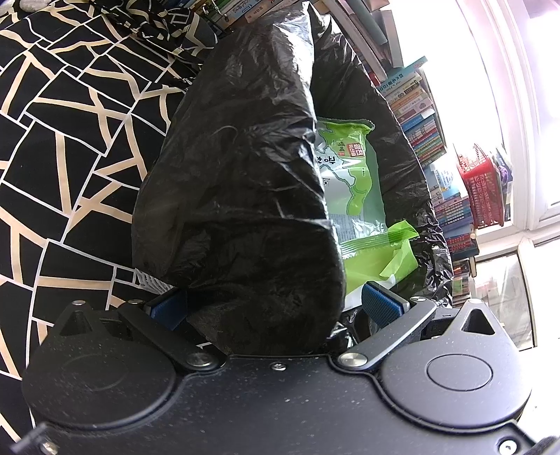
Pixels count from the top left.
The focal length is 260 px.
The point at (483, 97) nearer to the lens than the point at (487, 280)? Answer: yes
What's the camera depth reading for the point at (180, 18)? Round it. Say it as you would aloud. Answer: thirty centimetres
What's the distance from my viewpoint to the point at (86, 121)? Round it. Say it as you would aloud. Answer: twenty-one centimetres
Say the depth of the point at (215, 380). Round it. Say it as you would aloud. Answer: five centimetres
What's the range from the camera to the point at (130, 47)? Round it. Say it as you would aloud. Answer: twenty-seven centimetres
